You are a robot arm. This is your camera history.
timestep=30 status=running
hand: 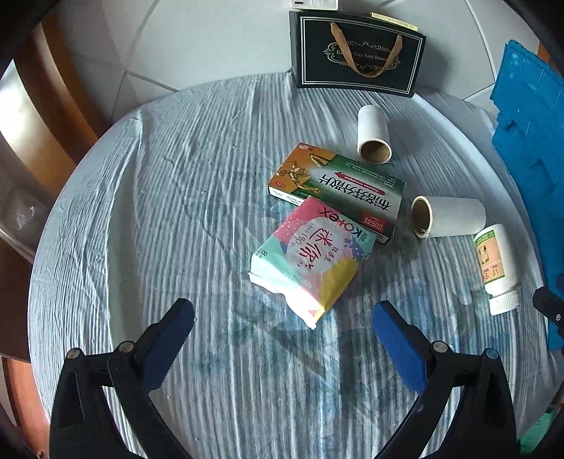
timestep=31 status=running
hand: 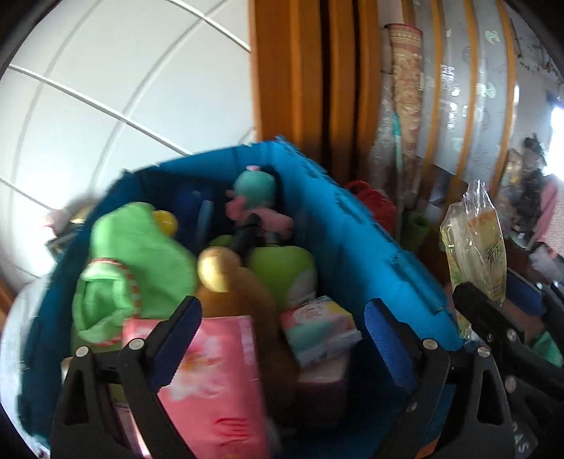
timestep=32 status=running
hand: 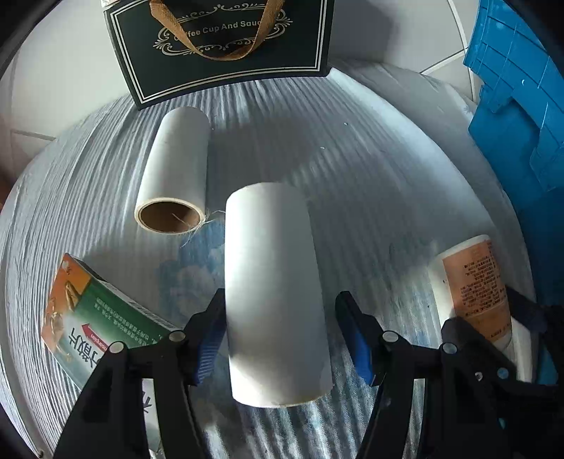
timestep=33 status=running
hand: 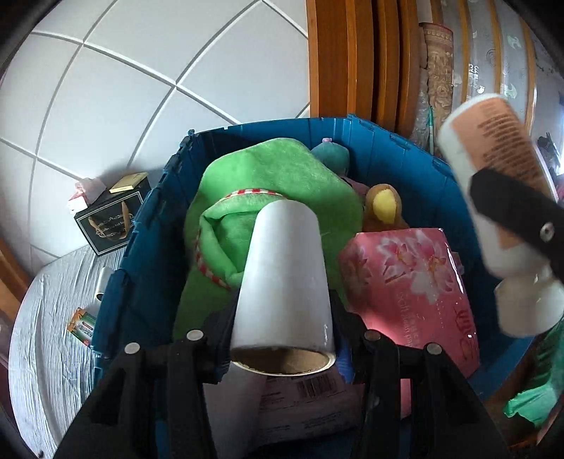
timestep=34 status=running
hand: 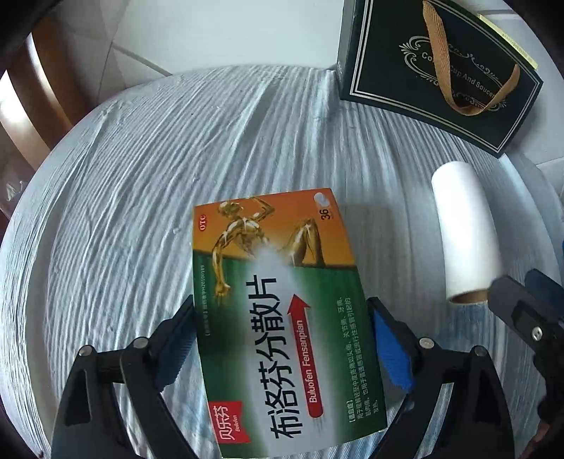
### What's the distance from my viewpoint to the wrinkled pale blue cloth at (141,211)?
Roughly 147 mm.

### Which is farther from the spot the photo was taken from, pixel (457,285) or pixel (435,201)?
Pixel (435,201).

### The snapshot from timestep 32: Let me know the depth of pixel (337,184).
Roughly 159 mm.

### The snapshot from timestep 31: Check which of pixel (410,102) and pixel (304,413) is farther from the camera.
Pixel (410,102).

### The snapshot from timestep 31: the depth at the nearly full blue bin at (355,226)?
Roughly 222 mm.

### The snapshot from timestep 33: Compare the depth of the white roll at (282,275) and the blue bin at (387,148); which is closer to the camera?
The white roll.

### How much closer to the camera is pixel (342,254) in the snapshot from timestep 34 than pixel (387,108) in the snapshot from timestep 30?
235 mm.

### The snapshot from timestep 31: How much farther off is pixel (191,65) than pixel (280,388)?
Roughly 301 mm.

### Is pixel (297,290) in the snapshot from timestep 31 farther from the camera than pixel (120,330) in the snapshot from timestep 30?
Yes.

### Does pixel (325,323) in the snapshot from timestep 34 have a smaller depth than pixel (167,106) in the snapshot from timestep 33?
Yes.

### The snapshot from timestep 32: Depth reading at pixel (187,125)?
Roughly 132 mm.

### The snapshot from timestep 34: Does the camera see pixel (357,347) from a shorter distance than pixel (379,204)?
Yes.

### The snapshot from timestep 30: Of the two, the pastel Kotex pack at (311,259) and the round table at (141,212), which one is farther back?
The round table.

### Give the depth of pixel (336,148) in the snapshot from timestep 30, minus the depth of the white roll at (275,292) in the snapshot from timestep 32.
195 mm.

